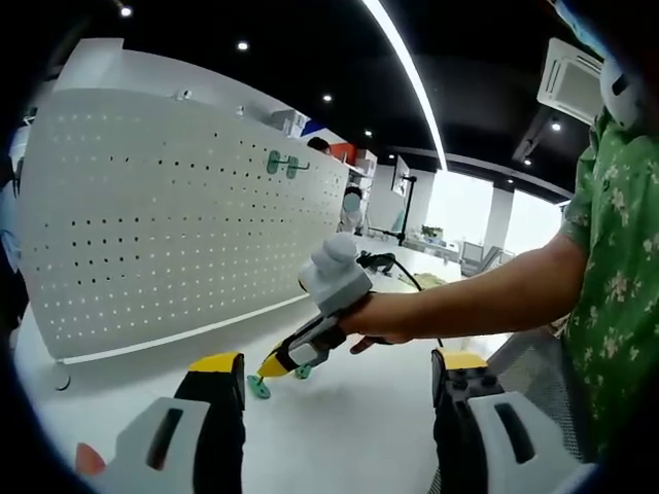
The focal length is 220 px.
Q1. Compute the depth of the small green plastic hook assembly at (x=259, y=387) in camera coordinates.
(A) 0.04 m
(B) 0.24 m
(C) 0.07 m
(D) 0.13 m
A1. B

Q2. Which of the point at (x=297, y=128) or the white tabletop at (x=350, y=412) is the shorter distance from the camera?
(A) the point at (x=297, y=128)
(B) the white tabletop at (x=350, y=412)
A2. B

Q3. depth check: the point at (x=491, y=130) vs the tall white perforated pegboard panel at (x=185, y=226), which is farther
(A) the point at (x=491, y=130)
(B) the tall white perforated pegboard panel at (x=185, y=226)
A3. A

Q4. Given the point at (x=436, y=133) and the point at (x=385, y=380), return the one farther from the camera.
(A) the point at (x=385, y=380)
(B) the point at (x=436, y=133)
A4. B

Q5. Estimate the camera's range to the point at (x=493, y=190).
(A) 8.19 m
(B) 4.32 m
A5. B

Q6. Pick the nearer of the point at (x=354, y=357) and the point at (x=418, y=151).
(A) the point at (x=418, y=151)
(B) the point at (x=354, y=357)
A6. B

